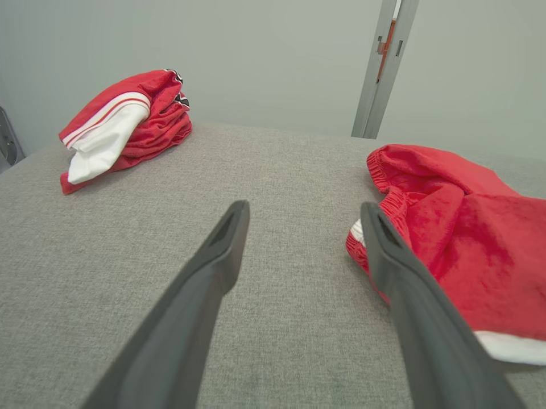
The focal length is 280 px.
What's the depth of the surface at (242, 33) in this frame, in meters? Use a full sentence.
The estimated depth of the surface at (242, 33) from the camera is 0.630 meters.
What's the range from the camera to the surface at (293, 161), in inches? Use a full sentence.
The depth of the surface at (293, 161) is 13.8 inches.
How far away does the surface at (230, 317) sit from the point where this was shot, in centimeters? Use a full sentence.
The surface at (230, 317) is at a depth of 19.0 centimeters.
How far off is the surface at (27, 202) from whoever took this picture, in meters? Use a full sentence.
Measured from the camera, the surface at (27, 202) is 0.275 meters away.
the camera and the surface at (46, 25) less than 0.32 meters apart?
no
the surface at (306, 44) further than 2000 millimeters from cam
no
